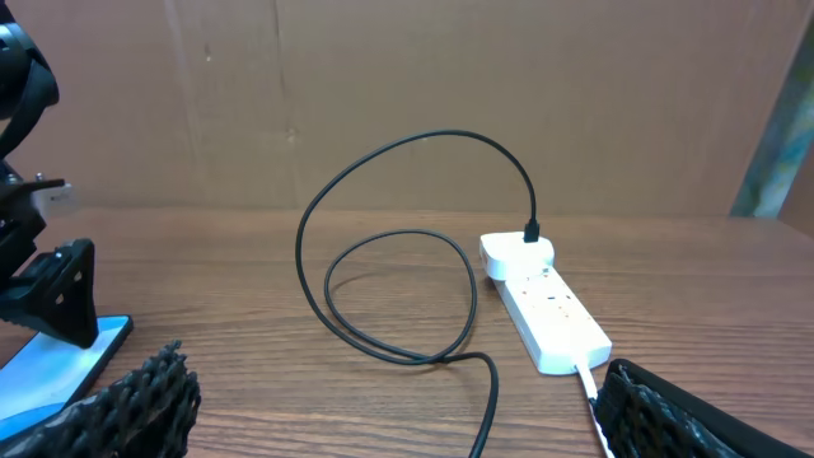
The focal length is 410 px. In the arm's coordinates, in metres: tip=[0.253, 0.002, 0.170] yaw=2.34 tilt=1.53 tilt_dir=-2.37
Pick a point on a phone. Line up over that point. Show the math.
Phone: pixel (52, 370)
Going straight down, the gripper lands: below the image
Error right in the image ≈ -0.278 m
Error up in the image ≈ 0.167 m
Image right, in the arm's axes = (cos(yaw), sin(yaw)) = (cos(2.34), sin(2.34)) = (-0.696, 0.718)
Image up, in the arm's axes = (-sin(yaw), cos(yaw)) = (-0.718, -0.696)
Move = error right * image right + error up * image up = -0.278 * (-0.696, 0.718) + 0.167 * (-0.718, -0.696) = (0.074, -0.316) m
Target = tip + move = (0.253, 0.002) + (0.074, -0.316) = (0.327, -0.314) m
Length of the move = sqrt(0.074^2 + (-0.316)^2) = 0.325 m
Lined up already (within 0.02 m)? 0.325 >= 0.02, so no
